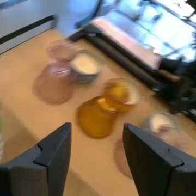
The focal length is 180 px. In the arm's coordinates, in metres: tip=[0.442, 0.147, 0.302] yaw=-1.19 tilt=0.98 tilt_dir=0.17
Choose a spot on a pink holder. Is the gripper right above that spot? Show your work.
Pink holder: at (54, 81)
Where the gripper would land: (53, 179)
Gap right in the image: about -0.016 m
Gap up in the image: about 0.134 m
Image right, in the arm's axes = (cos(yaw), sin(yaw)) = (cos(-1.19), sin(-1.19)) = (0.372, -0.928)
Image up, in the arm's axes = (-sin(yaw), cos(yaw)) = (0.928, 0.372)
Move = gap right * image right + gap up * image up = -0.016 * (0.372, -0.928) + 0.134 * (0.928, 0.372) = (0.118, 0.065) m
New position = tip + move = (0.442, 0.147) + (0.118, 0.065) = (0.560, 0.212) m
Length of the move = sqrt(0.118^2 + 0.065^2) = 0.135 m
Lined up (within 0.02 m)? 0.135 >= 0.02, so no
